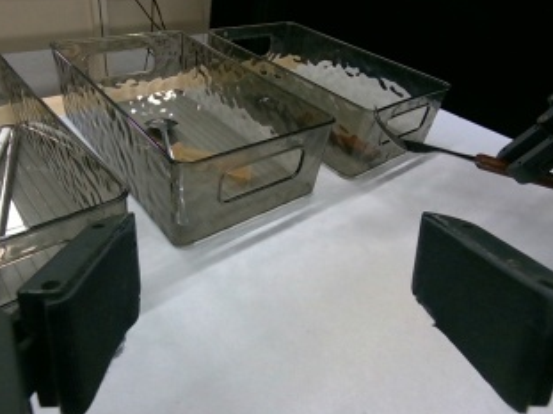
Estimate the real-world distance between the spot at 248,311 and the spot at 331,388. Measure in cm. Tell me briefly.
Answer:
6.9 cm or so.
Report the depth value at the spot at 528,297. Measure in cm. Tell me briefly.
Answer:
7.3 cm.
Estimate depth: the spot at 400,116. Measure in cm. Tell me briefly.
Answer:
40.2 cm from the camera.
Along the viewing direction, how far away is the spot at 73,222 in cm? Tell me briefly.
Answer:
About 19.1 cm.
How distant is the spot at 528,297 from the spot at 224,350 in cm? Tell me briefly.
Answer:
Looks like 18.8 cm.
Which is more close to camera, the spot at 331,388 or the spot at 95,297? Answer in a sentence.
Answer:
The spot at 95,297 sits closer.
